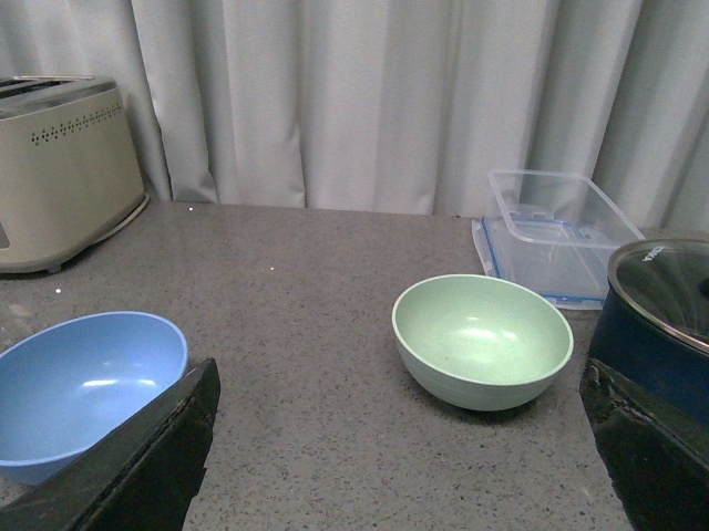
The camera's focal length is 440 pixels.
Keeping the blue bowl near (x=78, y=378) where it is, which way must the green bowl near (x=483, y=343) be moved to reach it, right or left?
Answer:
left
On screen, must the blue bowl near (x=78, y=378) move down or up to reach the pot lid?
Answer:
up
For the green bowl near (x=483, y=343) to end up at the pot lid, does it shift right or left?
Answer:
right
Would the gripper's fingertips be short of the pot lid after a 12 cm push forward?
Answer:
yep
